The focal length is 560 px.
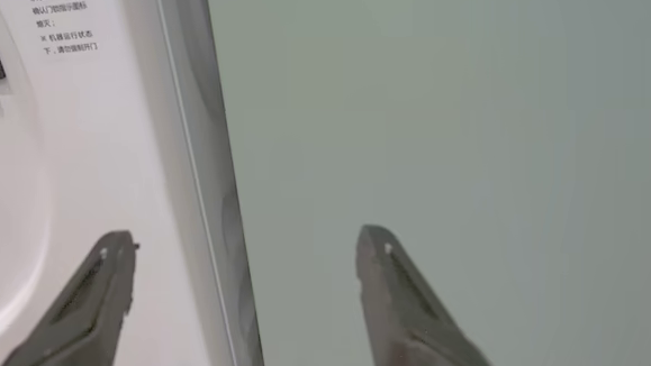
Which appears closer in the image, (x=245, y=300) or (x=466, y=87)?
(x=466, y=87)

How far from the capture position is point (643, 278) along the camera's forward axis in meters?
0.36

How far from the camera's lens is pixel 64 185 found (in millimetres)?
312

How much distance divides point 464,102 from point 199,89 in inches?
5.55

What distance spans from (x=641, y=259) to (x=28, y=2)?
373 millimetres

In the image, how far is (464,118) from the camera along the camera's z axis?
29.9cm

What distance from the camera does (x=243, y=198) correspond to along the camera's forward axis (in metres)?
0.32

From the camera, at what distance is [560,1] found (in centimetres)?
26.7

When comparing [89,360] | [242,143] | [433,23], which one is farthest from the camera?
[242,143]

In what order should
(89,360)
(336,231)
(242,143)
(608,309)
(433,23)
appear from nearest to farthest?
(89,360) → (433,23) → (242,143) → (336,231) → (608,309)

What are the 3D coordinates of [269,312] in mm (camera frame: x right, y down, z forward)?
(-39, 89, 377)

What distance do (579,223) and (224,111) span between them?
0.21m

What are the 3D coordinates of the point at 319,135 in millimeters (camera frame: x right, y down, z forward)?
(-3, -25, 302)

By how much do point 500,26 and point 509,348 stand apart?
229 millimetres

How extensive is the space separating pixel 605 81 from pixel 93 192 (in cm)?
28.2

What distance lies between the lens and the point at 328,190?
1.058 feet

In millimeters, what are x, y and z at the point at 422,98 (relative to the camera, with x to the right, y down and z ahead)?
(49, -43, 291)

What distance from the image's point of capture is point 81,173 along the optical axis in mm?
307

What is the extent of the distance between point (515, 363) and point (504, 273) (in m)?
0.09

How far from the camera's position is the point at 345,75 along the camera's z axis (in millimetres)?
283

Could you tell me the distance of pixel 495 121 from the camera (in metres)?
0.30

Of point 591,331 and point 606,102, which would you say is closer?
point 606,102
